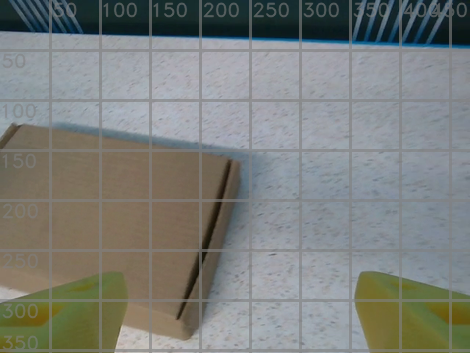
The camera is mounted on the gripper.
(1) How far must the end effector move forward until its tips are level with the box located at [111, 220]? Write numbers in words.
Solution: Fifteen centimetres
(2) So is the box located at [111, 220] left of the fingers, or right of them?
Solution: Left
